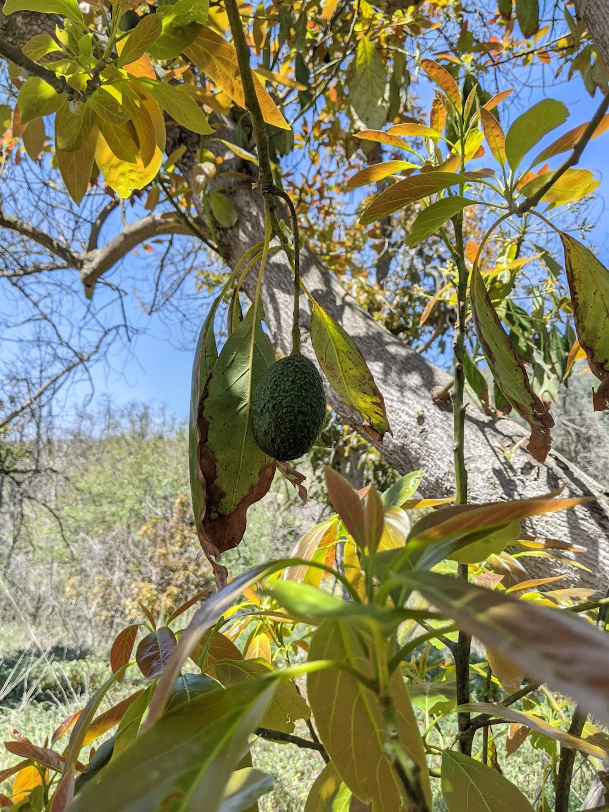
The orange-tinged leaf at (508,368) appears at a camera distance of 64 cm.
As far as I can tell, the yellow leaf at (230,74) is 66 cm from the camera.
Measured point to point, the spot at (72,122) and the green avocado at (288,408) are 35 cm apart.
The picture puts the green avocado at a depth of 57 cm.
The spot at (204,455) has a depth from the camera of 57 cm.
